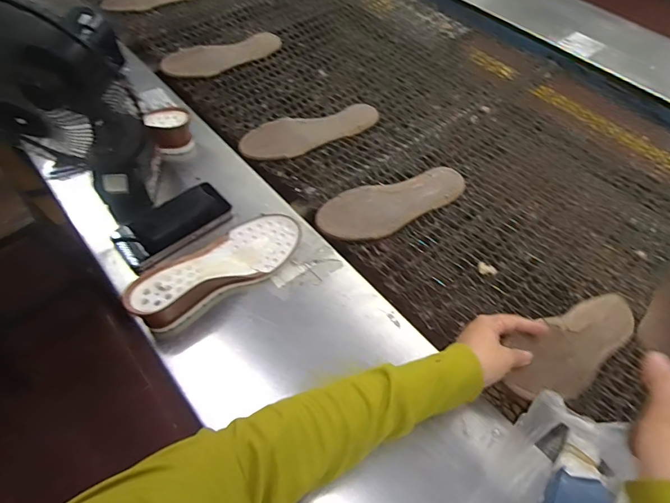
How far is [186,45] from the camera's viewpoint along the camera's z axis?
946 millimetres

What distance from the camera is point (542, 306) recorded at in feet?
1.966

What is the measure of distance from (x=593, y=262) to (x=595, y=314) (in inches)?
5.34

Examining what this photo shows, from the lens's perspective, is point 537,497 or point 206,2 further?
point 206,2

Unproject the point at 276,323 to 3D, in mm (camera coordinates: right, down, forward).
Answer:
(-73, 91, 530)

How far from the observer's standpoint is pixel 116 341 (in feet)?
5.342

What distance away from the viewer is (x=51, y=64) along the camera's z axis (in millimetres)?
449

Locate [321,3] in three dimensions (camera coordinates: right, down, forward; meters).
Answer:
(-0.036, -0.642, 1.093)

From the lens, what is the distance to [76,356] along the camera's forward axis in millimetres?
1624

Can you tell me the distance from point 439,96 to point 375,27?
11.68 inches

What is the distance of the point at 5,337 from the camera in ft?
5.032

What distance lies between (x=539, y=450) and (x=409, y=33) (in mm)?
919

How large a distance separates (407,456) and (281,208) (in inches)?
14.72

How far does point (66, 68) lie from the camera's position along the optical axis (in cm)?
46.8

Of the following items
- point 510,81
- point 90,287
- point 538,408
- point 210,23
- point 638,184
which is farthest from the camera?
point 90,287

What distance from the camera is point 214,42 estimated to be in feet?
3.137

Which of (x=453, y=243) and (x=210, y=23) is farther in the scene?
(x=210, y=23)

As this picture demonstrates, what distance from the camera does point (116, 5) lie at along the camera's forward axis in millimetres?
1020

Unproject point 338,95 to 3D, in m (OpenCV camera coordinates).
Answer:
(0.006, -0.325, 0.878)

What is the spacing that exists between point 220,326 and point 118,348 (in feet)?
4.429

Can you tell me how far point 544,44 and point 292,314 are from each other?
2.960 feet

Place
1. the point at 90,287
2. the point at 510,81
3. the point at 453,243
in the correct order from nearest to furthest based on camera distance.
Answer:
1. the point at 453,243
2. the point at 510,81
3. the point at 90,287

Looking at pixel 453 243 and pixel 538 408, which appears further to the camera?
pixel 453 243
